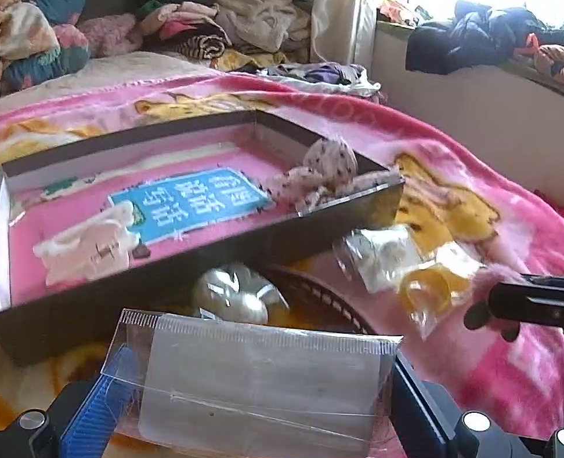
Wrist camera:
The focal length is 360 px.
Distance of the spot at pixel (36, 369) from camera < 90 millimeters?
(A) Yes
(B) No
Answer: B
Distance of the spot at pixel (304, 346) from camera < 200 millimeters?
(A) Yes
(B) No
Answer: A
Distance of the spot at pixel (301, 6) from camera < 4000 millimeters?
(A) No
(B) Yes
Answer: B
Distance of the spot at pixel (387, 294) from camera < 100 millimeters?
(A) No
(B) Yes
Answer: A
Distance of the spot at pixel (455, 217) from camera < 800 millimeters?
(A) No
(B) Yes
Answer: B
Distance of the spot at pixel (4, 204) from camera < 120 millimeters?
(A) No
(B) Yes
Answer: A
How far back from the lens is the spot at pixel (477, 405)?
(A) 528 millimeters
(B) 293 millimeters
(C) 953 millimeters
(D) 162 millimeters
Answer: D
